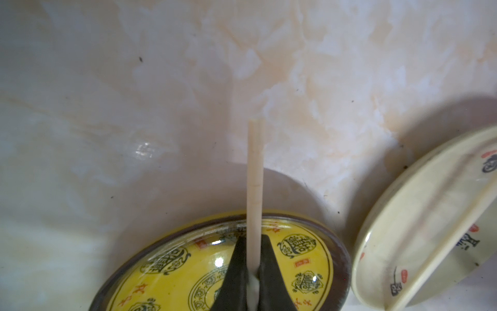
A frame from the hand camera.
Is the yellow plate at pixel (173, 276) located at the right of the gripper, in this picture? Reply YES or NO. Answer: NO
